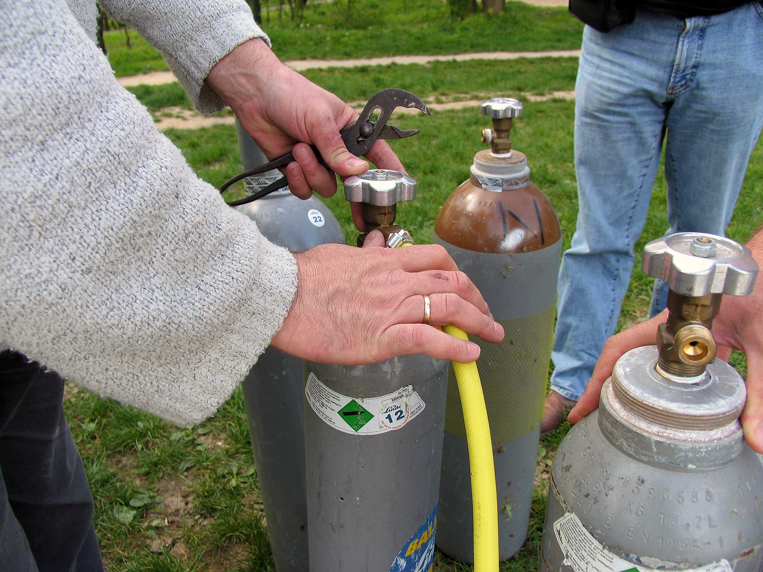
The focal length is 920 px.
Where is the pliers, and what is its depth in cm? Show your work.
Position in the image: (349, 135)
Opposite edges: (229, 202), (419, 100)
Size in the image = sqrt((419 - 229)^2 + (202 - 100)^2) = 216 px
Real size ≈ 22.0 cm
Depth = focal length * real size / size in the image = 920 * 22.0 / 216 = 93.7 cm
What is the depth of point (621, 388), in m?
0.69
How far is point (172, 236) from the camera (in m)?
0.70
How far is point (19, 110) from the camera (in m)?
0.66
